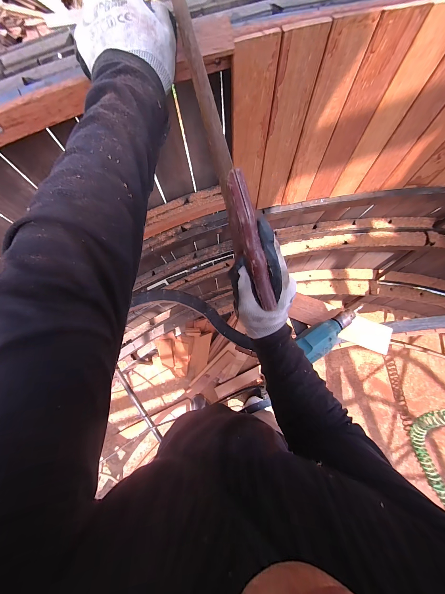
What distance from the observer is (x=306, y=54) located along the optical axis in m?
0.323

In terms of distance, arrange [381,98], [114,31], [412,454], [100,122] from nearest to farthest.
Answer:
[100,122], [114,31], [381,98], [412,454]

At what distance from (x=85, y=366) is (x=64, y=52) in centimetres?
39.1

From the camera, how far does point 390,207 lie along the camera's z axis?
74.6cm

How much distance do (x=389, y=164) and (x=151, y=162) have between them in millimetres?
572

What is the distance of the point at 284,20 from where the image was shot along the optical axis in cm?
29.5

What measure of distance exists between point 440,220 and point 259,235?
0.916 m

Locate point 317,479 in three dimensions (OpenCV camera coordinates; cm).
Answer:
(9.0, 17.2, 22.0)

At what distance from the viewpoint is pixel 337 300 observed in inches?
54.98

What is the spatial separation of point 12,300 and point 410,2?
1.873 ft

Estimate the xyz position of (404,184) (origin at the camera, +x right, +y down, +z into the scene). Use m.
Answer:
(0.476, -0.293, 0.609)

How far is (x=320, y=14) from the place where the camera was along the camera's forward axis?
11.72 inches

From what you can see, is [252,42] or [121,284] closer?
[121,284]

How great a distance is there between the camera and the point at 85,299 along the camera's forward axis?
0.599 feet

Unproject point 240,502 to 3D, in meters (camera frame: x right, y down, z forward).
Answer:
(0.016, 0.179, 0.204)

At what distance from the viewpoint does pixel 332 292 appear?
114.8 centimetres

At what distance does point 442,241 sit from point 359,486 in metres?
1.005

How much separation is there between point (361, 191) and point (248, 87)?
421mm

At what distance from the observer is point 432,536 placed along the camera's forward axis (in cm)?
17.5

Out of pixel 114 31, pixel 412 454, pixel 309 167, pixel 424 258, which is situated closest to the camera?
pixel 114 31

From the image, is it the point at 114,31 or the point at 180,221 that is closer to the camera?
the point at 114,31

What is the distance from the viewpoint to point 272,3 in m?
0.310

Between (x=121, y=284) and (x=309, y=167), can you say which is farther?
(x=309, y=167)
